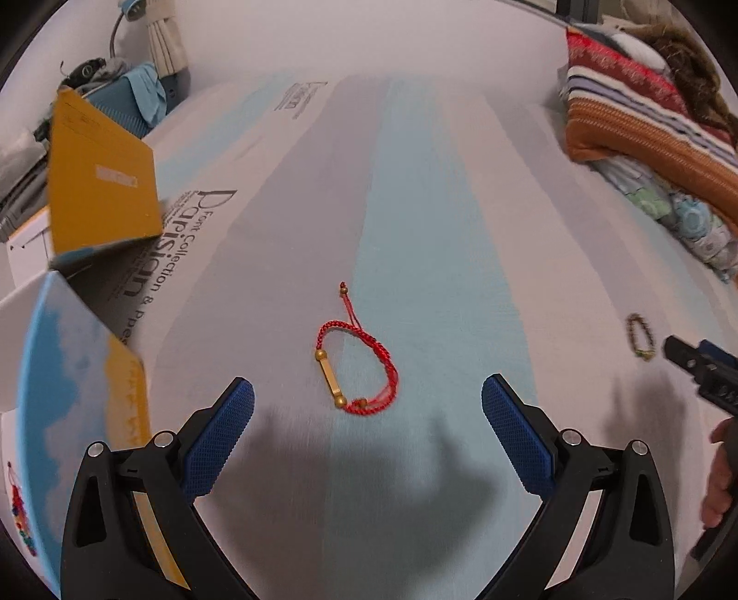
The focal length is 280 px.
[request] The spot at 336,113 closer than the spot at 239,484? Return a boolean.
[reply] false
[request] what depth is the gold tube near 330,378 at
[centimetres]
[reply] 17.9 cm
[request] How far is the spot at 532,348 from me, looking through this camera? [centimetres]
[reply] 20.5 cm
